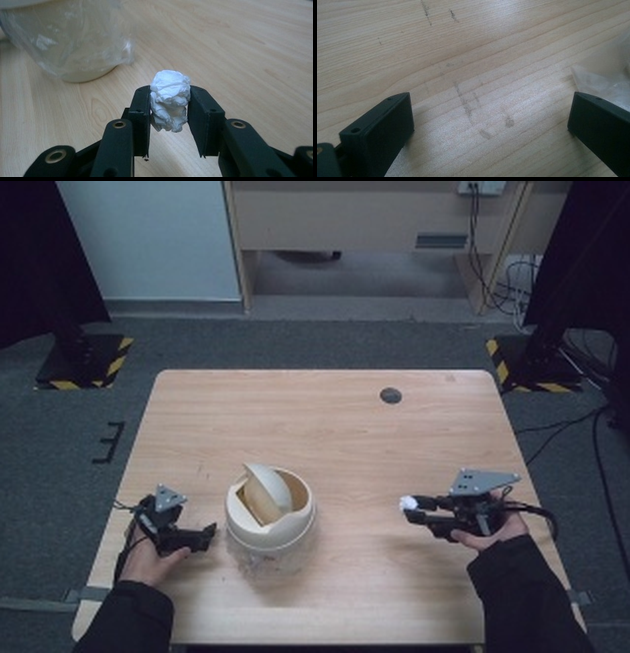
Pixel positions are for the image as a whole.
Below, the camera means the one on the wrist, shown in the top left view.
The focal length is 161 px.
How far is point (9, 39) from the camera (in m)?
0.386
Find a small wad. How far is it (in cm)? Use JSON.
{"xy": [170, 100], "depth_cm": 9.0}
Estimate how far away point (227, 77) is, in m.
0.231
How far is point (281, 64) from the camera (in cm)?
23.5
